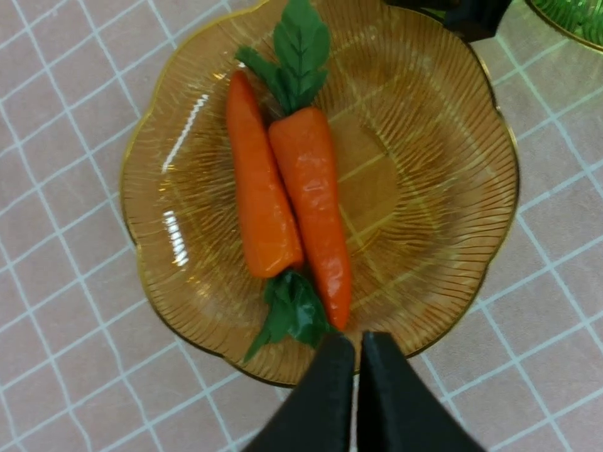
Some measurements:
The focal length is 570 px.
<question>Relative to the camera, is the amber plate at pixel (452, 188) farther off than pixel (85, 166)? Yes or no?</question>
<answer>No</answer>
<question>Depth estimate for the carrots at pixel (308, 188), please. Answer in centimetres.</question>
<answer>That's 35.4cm.</answer>
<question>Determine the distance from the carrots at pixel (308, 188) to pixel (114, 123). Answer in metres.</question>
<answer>It comes to 0.172m.</answer>
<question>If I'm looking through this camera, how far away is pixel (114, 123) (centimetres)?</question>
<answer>43.5cm from the camera.</answer>
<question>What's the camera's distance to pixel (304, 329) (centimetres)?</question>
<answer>That's 35.7cm.</answer>
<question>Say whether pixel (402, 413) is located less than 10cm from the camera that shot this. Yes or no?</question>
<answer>Yes</answer>
